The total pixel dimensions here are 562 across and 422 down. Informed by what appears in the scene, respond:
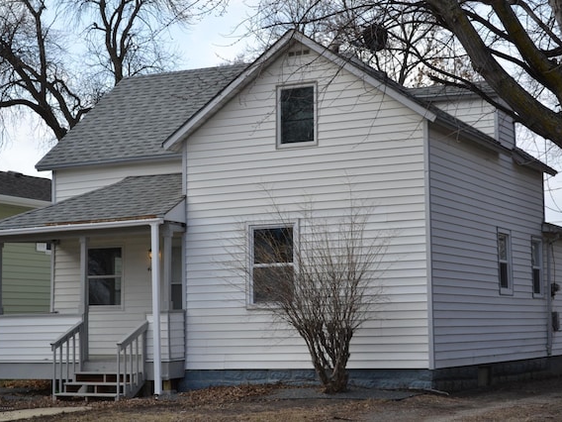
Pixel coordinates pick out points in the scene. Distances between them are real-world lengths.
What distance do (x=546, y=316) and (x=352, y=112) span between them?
27.8 feet

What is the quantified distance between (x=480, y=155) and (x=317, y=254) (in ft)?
15.3

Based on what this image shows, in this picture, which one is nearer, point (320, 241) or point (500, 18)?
point (500, 18)

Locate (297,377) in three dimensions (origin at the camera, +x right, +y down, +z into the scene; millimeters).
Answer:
(295, 3017, 17613)

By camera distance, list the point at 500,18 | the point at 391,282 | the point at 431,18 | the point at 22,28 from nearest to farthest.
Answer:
the point at 500,18
the point at 431,18
the point at 391,282
the point at 22,28

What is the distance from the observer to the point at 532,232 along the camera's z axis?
74.6 feet

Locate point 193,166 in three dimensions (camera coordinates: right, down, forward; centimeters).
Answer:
(-170, -86, 1891)

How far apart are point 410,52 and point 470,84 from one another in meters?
1.25

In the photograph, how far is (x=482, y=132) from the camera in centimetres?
2093

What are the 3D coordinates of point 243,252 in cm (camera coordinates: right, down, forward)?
(-69, 77, 1818)

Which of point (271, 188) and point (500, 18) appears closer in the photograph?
point (500, 18)

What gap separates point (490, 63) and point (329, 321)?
702 cm

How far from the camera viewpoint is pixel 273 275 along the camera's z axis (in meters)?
17.3

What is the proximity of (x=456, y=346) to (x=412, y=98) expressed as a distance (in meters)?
4.59

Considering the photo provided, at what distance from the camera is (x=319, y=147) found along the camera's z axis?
18.0 meters

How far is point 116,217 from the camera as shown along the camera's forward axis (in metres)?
18.0

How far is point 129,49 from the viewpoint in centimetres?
3632

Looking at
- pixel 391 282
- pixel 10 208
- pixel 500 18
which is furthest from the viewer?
pixel 10 208

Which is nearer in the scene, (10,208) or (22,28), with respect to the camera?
(10,208)

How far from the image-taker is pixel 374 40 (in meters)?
12.5

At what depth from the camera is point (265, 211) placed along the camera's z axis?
18186 millimetres

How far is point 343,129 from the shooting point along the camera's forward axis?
17.8m

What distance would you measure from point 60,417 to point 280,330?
470 cm
